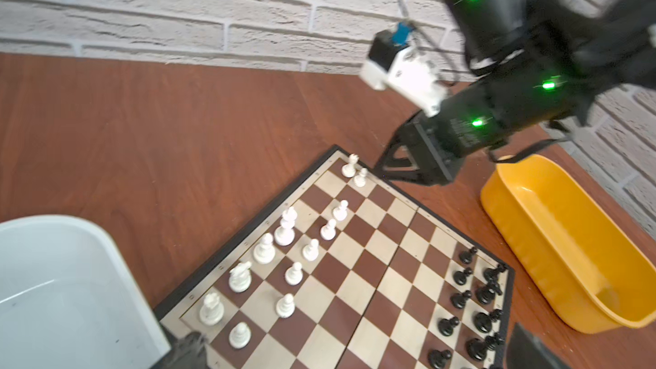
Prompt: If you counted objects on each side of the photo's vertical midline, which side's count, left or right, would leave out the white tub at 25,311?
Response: Right

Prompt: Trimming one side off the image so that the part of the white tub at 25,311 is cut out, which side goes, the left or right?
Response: Left

